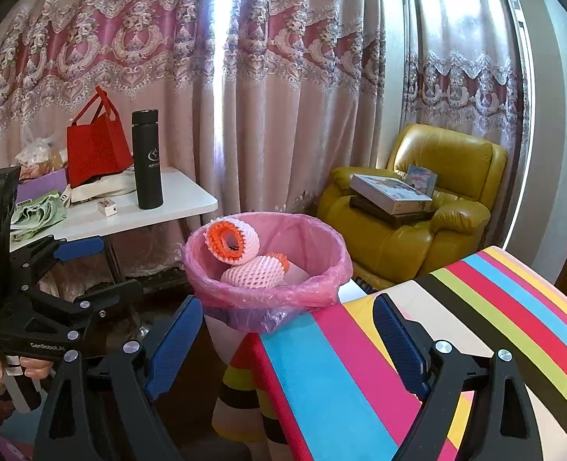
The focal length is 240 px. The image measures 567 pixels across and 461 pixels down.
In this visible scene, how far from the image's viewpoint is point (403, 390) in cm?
16.4

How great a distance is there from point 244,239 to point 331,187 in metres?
1.112

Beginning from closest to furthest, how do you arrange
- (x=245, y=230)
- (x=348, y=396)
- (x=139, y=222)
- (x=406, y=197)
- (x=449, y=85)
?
(x=348, y=396) → (x=245, y=230) → (x=139, y=222) → (x=406, y=197) → (x=449, y=85)

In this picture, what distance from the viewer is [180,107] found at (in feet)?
2.729

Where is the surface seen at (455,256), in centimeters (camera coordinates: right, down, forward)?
(71.0, 10.6, 79.6)

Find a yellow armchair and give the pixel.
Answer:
(421, 220)

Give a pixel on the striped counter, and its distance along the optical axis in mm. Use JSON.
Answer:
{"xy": [479, 328], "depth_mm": 214}

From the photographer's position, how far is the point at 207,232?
0.353 meters

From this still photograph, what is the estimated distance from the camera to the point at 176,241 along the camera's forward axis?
46.57 inches

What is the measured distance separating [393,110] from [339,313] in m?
1.814

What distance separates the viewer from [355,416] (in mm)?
148

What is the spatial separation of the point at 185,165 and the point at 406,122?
1.686 metres

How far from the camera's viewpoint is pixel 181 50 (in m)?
0.694

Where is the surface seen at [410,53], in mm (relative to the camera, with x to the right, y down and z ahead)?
(1023, -1459, 1333)

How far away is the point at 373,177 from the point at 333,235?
95.8 cm

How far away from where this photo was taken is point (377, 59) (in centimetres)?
120.6

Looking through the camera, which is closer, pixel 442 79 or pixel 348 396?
pixel 348 396

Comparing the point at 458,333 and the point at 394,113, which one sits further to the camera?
the point at 394,113

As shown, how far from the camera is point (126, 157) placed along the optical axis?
703mm
